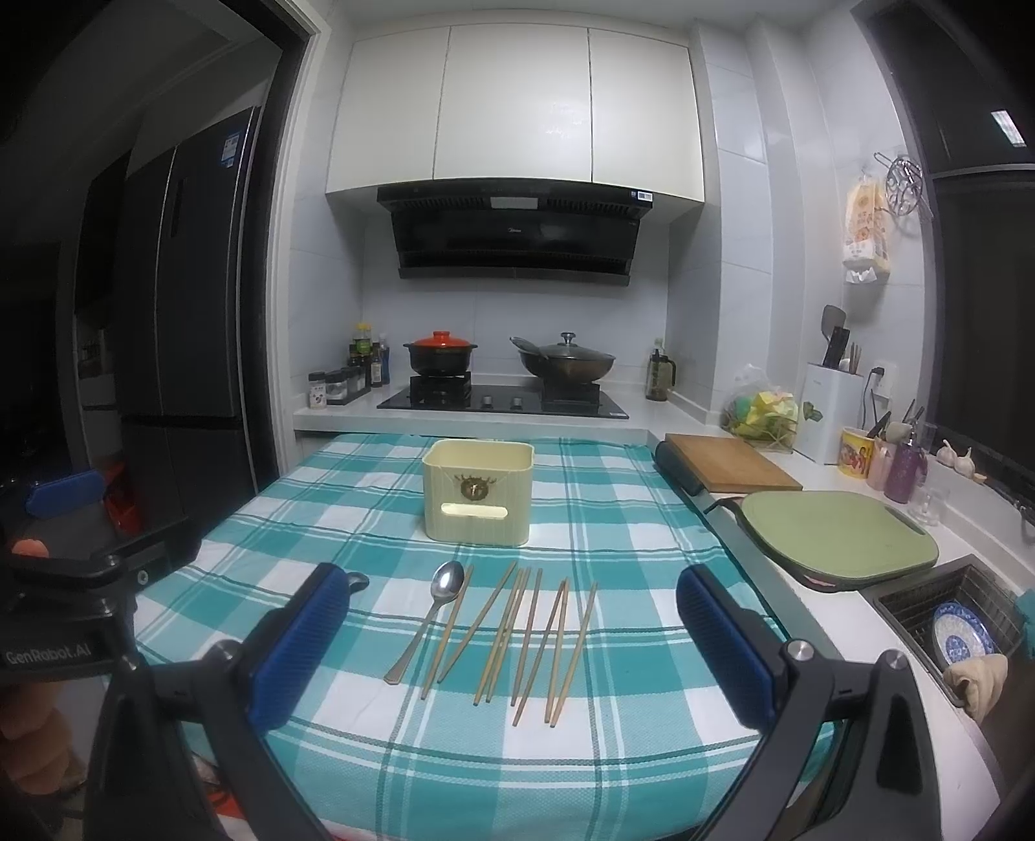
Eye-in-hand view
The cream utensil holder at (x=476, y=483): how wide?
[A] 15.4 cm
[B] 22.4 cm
A
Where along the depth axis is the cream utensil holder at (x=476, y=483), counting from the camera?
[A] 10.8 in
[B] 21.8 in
B
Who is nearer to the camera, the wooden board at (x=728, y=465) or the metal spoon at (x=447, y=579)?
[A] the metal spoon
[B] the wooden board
A
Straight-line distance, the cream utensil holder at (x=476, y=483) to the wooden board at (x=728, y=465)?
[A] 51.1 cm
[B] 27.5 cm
A
